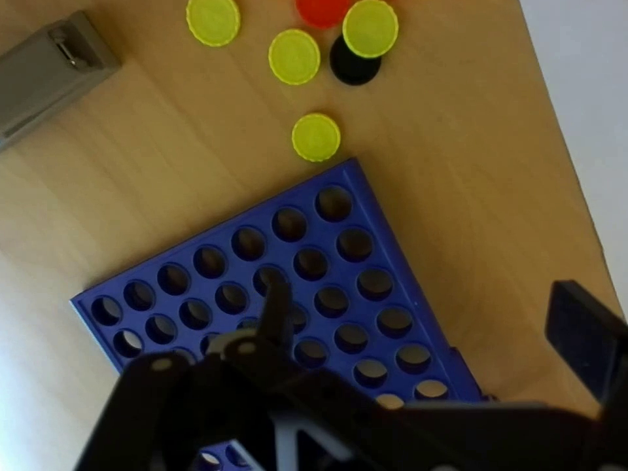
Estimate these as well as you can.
Q: What's the distance to the yellow disc at pixel (315,137) from the camera position, in centimeters? Format: JSON
A: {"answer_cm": 31.3}
Q: Camera-to-black disc at pixel (350,67) range, in centimeters? Format: JSON
A: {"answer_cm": 29.1}
Q: is the point at (335,318) behind the point at (560,144) depth-wise
Format: JSON
A: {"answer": true}
Q: How far away does the point at (439,224) sit from the point where this was shot, in centimeters? Format: JSON
A: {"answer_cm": 33.0}
Q: Camera-to-point at (6,230) range, in centimeters? Format: JSON
A: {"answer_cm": 39.4}
Q: From this vantage point, how far off is the point at (301,36), in centimeters? Format: JSON
A: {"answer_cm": 29.2}
Q: Using depth, how far is the point at (6,230) from the point at (335,318), in centimeters? Format: JSON
A: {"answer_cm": 27.3}
Q: Is the point at (133,46) at less than 60 cm from the camera? Format: JSON
A: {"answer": true}
